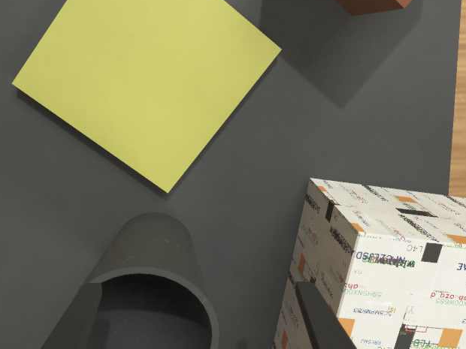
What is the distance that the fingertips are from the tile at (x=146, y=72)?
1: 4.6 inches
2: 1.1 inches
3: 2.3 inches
1
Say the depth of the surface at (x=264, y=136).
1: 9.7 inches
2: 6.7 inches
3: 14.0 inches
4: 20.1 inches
1
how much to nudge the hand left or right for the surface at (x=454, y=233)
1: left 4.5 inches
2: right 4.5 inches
2
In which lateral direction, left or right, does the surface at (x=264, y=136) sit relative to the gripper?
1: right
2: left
1
